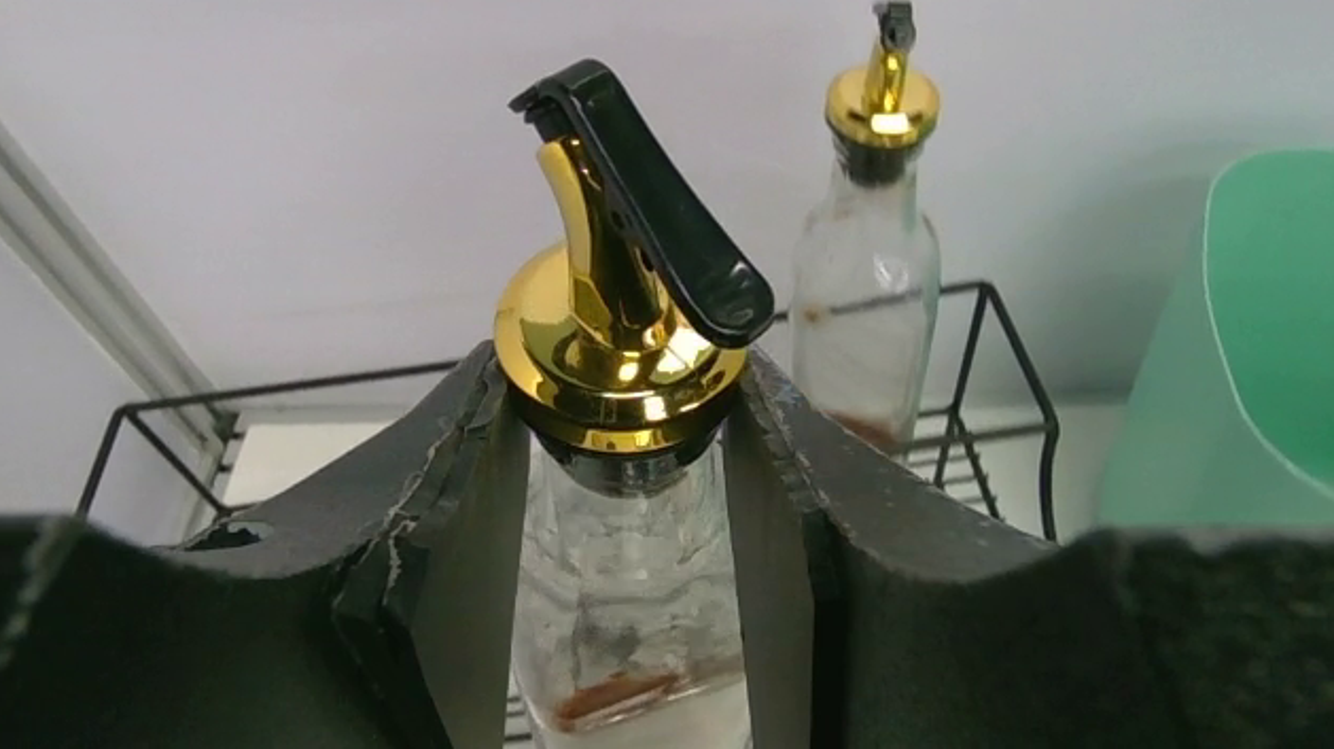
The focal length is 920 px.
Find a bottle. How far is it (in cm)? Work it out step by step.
Pixel: (866, 251)
Edge pixels: (807, 221), (931, 230)
Size in pixels = √((931 − 807)² + (230 − 221)²) = 124 px
True size ≈ 4.4 cm
Depth = focal length × true size ÷ size in pixels = 920 × 4.4 ÷ 124 = 32.6 cm
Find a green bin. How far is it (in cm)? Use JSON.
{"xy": [1328, 393], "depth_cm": 54.0}
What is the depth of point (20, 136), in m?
0.55
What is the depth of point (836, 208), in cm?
31.9
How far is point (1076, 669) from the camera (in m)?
0.04
